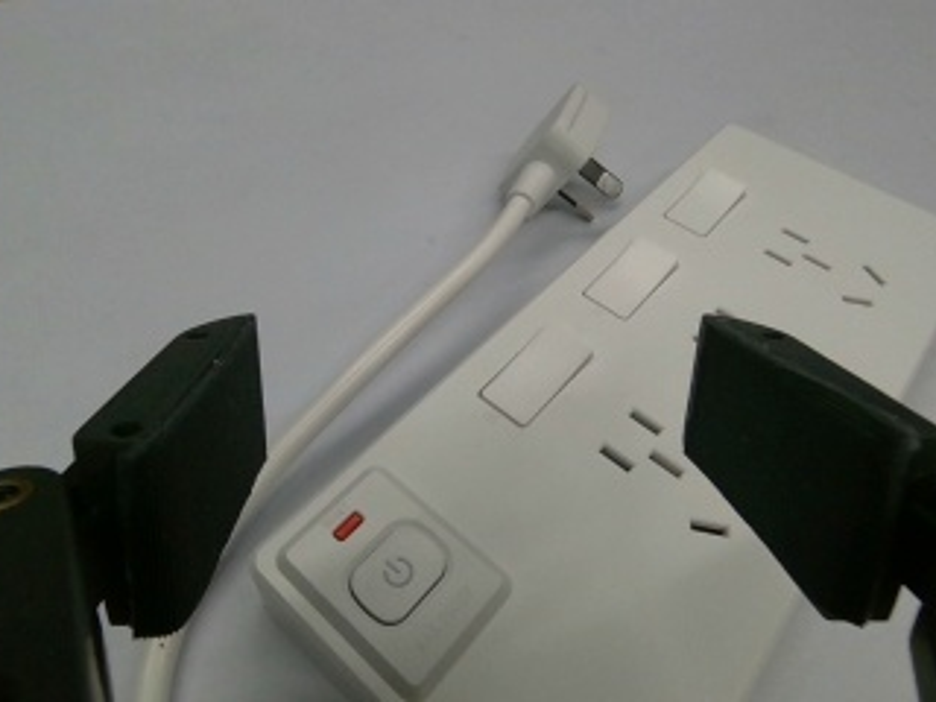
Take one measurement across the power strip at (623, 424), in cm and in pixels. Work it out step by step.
True size ≈ 8.7 cm
Opposite edges: (522, 315), (792, 607)
Apparent size = √((792 - 522)² + (607 - 315)²) = 398 px
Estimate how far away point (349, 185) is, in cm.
23.2
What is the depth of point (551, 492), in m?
0.136
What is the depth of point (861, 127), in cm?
26.8
